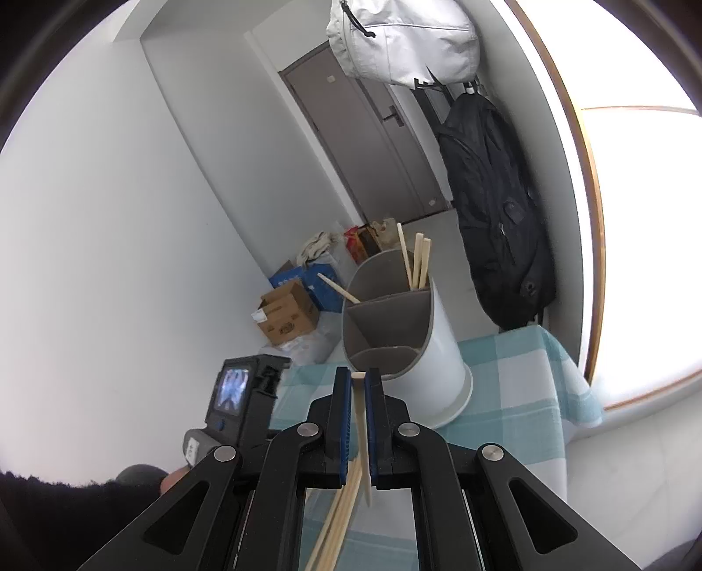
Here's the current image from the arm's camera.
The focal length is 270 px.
The black backpack at pixel (500, 225) would fall on which page of a book spread, left or right, if the image is printed as-is?
Answer:
right
If a pan meant to centre the black backpack at pixel (500, 225) went the right way but far too far, which edge of the view would the black backpack at pixel (500, 225) drift toward, left or right?
Answer:
left
